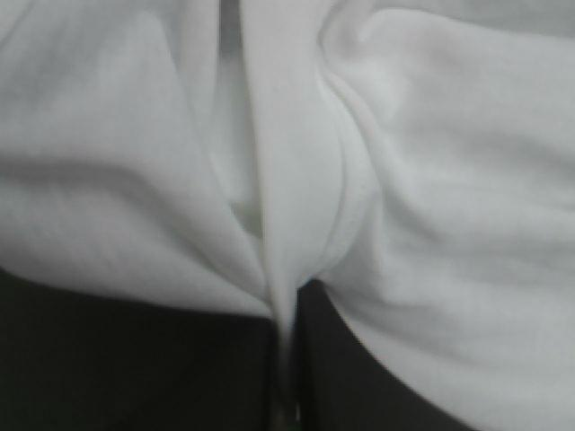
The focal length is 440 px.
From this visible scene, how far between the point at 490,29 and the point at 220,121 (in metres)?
0.063

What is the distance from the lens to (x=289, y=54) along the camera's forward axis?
0.096m

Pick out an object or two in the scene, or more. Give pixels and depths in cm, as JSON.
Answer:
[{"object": "T-shirt", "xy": [431, 180], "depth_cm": 10.4}]

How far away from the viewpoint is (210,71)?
95 millimetres

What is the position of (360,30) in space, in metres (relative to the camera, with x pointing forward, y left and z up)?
(0.098, -0.017, 0.036)

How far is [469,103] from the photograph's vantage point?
0.099 metres

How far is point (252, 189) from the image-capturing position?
3.97 inches

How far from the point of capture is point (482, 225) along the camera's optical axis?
10.5 centimetres

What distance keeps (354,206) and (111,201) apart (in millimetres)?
55

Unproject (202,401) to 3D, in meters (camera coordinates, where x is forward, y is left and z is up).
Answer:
(0.065, 0.012, -0.030)

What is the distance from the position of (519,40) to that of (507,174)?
0.030 meters

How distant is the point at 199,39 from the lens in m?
0.093

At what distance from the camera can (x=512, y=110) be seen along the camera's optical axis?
98mm

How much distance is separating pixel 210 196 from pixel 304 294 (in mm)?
32

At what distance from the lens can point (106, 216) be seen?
0.320 feet
